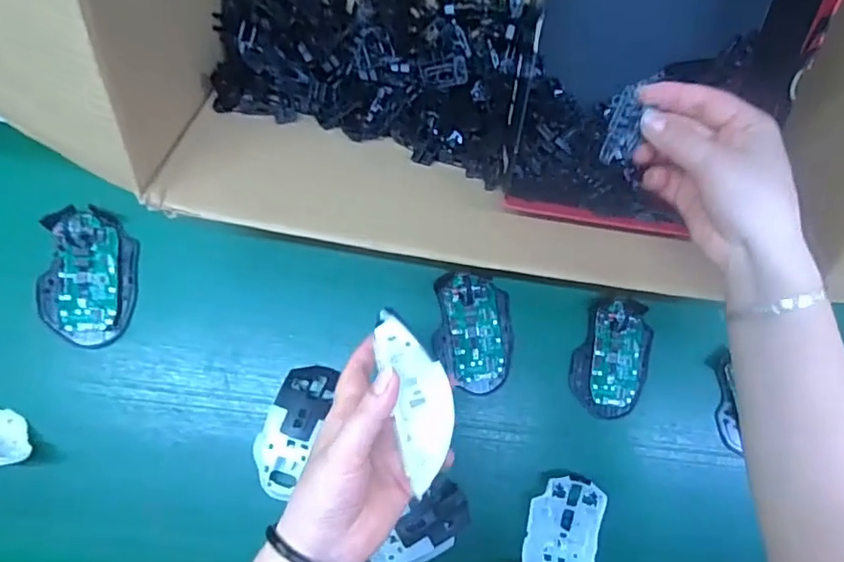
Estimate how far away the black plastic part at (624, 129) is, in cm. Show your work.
Edge pixels: (629, 85), (617, 166)
Real size: about 5.1 cm
Size in pixels = sqrt((629 - 617)^2 + (166 - 85)^2) = 82 px
Focal length: about 560 px
Distance = focal length * real size / size in pixels = 560 * 5.1 / 82 = 34.8 cm
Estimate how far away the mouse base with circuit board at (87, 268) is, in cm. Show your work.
Edge pixels: (87, 205), (87, 349)
Real size: about 12.2 cm
Size in pixels = 349 - 205 = 144 px
Distance = focal length * real size / size in pixels = 560 * 12.2 / 144 = 47.4 cm
